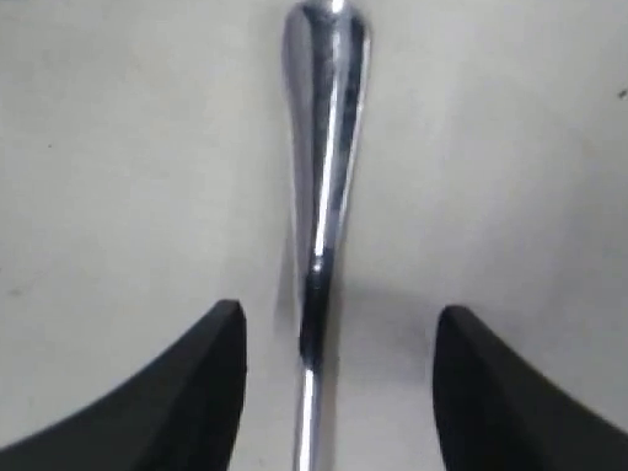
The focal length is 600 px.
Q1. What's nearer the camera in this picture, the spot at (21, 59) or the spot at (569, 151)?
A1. the spot at (569, 151)

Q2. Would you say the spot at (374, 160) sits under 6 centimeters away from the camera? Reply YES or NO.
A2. NO

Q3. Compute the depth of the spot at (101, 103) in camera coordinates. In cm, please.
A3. around 15.3 centimeters

